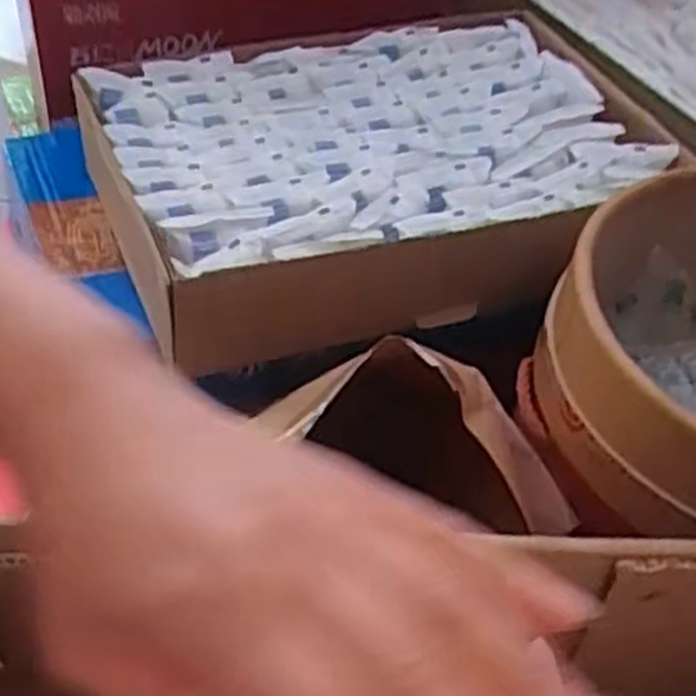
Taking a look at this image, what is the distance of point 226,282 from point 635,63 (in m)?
0.541

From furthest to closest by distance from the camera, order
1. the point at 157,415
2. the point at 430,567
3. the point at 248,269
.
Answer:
the point at 248,269 > the point at 157,415 > the point at 430,567

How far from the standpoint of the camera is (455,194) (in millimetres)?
712

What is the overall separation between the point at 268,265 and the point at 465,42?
1.385 feet

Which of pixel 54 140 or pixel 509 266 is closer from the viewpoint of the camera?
pixel 509 266

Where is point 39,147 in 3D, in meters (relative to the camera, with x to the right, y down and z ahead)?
(-0.299, -0.193, 0.849)

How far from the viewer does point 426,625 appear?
0.584ft

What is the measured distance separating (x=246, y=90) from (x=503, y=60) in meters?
0.254

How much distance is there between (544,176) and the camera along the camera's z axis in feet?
2.406

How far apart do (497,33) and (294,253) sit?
16.48 inches

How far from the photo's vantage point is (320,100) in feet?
2.631

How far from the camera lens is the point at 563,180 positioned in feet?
2.384

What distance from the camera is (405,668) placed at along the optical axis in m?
0.170

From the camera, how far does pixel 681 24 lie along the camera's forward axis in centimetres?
99.9

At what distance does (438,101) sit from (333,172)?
6.51 inches

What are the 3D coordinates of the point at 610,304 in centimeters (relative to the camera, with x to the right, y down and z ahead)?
(20.4, -3.2, 70.4)

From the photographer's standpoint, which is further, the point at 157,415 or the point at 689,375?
the point at 689,375

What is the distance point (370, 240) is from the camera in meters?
0.638

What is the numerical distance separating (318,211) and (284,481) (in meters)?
0.484

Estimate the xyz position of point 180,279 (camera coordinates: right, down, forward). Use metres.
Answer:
(-0.116, -0.047, 0.605)

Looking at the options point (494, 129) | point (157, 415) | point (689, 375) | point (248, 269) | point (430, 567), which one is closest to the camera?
point (430, 567)

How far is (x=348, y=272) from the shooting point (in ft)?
2.116

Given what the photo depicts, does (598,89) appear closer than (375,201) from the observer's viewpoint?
No
